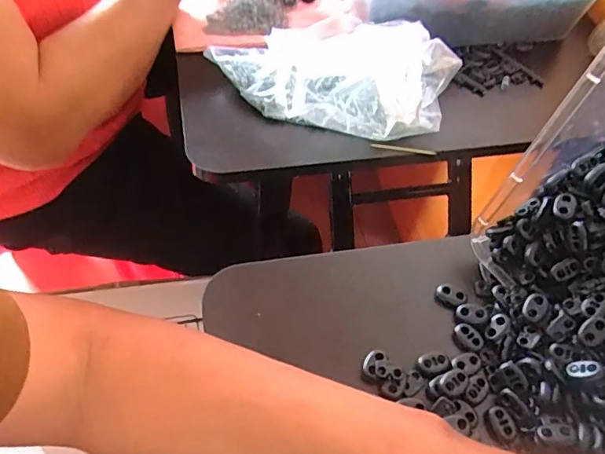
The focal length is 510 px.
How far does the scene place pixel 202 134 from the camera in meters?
0.470

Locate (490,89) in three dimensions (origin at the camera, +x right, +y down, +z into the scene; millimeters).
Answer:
(196, -144, 534)

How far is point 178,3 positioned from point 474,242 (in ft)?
1.297

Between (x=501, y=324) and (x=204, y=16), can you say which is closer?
(x=501, y=324)

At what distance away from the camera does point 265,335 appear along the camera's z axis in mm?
349

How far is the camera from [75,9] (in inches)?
21.04

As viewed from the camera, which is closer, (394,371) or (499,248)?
(394,371)

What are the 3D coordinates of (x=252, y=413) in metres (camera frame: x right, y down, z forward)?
(-0.025, 0.094, 0.258)

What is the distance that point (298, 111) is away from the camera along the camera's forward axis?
1.538 feet

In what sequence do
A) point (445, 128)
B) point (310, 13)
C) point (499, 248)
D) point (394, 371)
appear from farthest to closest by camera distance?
point (310, 13)
point (445, 128)
point (499, 248)
point (394, 371)

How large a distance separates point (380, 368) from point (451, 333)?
6.8 centimetres

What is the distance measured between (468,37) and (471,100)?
7.9cm

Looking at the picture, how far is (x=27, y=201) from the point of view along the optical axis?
0.618 m

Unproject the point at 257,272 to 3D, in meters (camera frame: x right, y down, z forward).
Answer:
(-0.033, 0.034, 0.379)

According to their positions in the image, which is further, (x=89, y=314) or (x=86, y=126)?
(x=86, y=126)

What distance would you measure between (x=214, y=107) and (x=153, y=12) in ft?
0.359

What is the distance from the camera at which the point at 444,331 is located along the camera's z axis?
36.8 cm

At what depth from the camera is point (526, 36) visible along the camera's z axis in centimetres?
57.1

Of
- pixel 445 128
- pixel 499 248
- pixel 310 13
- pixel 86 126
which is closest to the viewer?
pixel 499 248

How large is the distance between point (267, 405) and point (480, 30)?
470mm

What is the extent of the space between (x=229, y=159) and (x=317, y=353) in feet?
0.614

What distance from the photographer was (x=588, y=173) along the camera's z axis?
0.355 meters

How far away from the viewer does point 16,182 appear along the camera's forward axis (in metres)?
0.595
